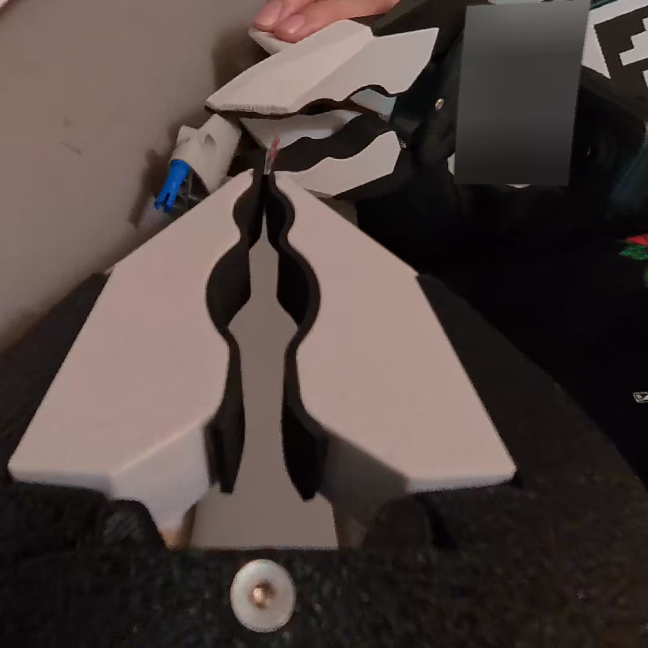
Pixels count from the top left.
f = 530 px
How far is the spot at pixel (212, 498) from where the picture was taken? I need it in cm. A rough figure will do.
about 17 centimetres

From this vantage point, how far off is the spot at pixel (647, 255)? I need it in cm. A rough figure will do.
about 40 centimetres

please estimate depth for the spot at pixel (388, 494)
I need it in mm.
about 71 millimetres

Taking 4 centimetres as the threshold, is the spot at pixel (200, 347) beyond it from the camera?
yep

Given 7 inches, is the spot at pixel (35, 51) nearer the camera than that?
yep

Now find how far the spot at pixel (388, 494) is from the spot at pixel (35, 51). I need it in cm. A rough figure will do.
about 14 centimetres

